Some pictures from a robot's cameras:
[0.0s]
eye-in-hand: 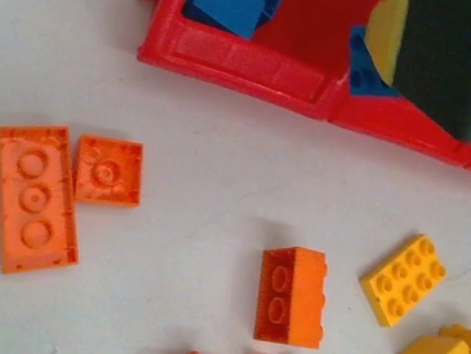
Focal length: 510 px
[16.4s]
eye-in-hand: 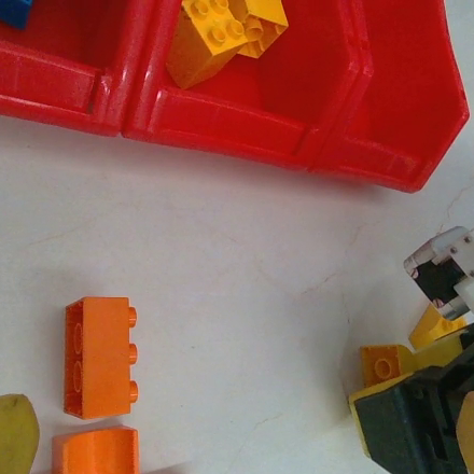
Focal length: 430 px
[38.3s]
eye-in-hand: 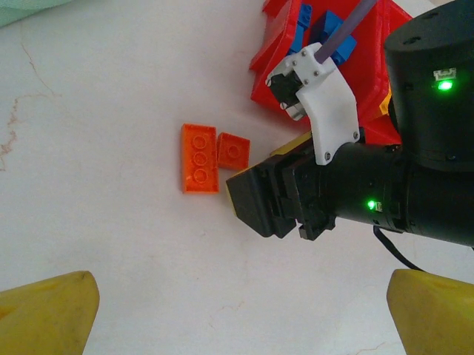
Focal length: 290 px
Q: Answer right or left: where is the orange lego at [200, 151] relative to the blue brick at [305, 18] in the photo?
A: left
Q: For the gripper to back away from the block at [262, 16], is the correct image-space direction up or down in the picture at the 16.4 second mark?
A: down
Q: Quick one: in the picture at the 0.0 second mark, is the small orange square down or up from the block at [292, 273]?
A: up
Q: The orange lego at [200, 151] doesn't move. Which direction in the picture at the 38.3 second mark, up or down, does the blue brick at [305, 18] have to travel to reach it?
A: down
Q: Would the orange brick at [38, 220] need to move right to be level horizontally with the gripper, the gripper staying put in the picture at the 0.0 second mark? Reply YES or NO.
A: YES
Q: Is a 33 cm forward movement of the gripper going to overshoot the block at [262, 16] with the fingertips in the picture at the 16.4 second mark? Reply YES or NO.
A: YES
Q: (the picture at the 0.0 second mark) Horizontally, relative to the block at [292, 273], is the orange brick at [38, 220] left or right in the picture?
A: left
